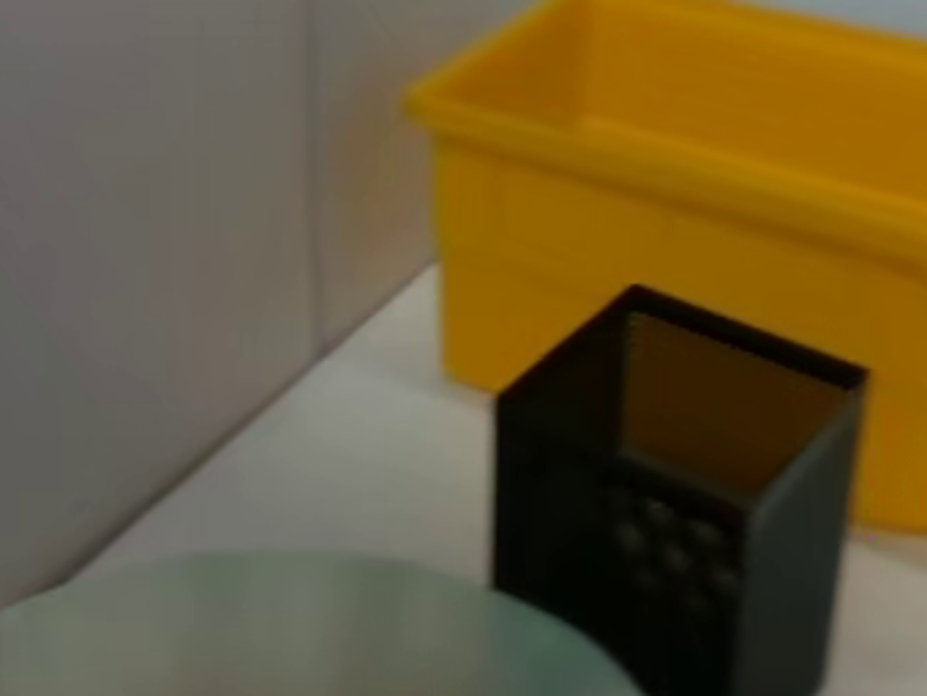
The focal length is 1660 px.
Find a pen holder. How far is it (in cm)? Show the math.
Pixel: (677, 446)
Edges: (495, 510), (837, 562)
Apparent span = √((837 − 495)² + (562 − 510)²) = 346 px
True span ≈ 9.2 cm
Depth = focal length × true span ÷ apparent span = 1660 × 9.2 ÷ 346 = 44.1 cm
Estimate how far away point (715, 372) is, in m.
0.456
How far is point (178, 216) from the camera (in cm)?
52.0
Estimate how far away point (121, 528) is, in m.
0.537
